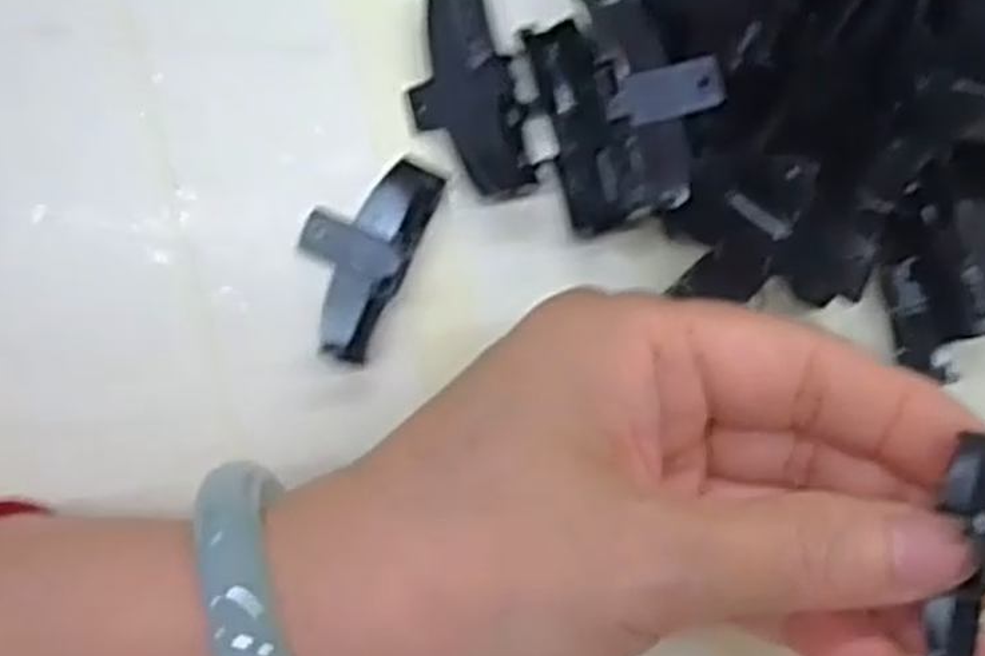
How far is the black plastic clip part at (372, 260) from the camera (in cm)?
21.0
